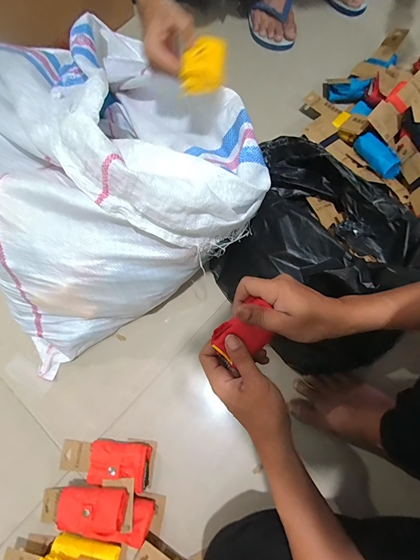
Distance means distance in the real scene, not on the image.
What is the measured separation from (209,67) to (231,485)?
2.071ft

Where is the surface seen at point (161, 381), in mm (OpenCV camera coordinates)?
(-87, 185, 549)

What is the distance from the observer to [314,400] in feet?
1.71

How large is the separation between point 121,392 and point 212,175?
0.41 metres

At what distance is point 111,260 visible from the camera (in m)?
0.43

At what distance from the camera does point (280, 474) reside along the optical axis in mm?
328

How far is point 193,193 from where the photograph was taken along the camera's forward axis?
363 millimetres

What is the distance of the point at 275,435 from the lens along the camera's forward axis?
1.116 feet

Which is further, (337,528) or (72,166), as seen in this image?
(72,166)

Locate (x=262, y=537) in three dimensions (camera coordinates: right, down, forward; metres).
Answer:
(0.067, 0.328, 0.385)

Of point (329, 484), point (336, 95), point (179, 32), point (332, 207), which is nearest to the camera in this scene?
point (179, 32)

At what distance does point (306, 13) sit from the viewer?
2.547 feet

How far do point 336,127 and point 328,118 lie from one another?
1.17 inches

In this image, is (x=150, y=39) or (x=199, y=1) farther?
(x=199, y=1)

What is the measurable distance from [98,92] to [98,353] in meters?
0.43

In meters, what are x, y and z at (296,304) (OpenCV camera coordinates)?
(0.103, 0.029, 0.361)

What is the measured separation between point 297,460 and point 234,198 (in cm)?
33.0

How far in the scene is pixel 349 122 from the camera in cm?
67.5

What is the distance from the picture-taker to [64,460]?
511 millimetres

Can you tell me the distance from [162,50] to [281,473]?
59.0 centimetres

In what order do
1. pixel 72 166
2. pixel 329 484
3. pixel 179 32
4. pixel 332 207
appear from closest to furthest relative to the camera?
1. pixel 72 166
2. pixel 179 32
3. pixel 329 484
4. pixel 332 207

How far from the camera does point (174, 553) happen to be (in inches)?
18.53

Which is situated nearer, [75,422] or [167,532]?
[167,532]
